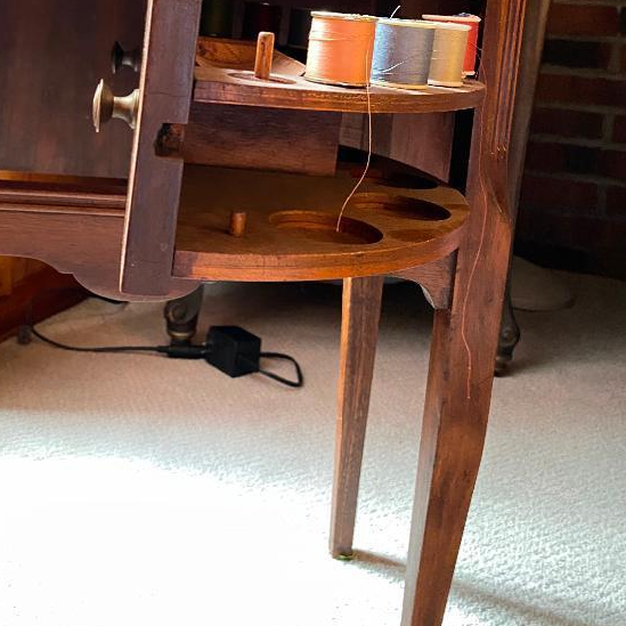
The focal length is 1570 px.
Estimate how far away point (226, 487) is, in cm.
137.4
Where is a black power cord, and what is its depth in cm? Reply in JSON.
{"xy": [213, 351], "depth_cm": 164.9}
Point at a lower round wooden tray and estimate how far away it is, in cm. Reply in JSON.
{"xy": [313, 222], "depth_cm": 105.1}
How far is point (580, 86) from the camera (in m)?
2.038
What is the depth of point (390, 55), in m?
0.982
